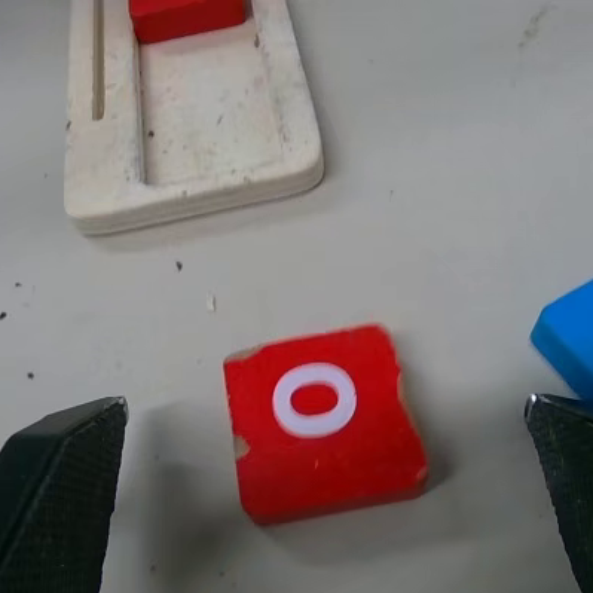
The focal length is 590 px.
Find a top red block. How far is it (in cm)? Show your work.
Position in the image: (164, 23)
Edge pixels: (133, 21), (242, 21)
Apparent span = 242 − 133 = 109 px
Actual span ≈ 3.2 cm
Depth = focal length × actual span ÷ apparent span = 590 × 3.2 ÷ 109 = 17.3 cm
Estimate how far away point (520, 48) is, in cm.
15.3
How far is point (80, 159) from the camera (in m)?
0.151
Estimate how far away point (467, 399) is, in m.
0.113
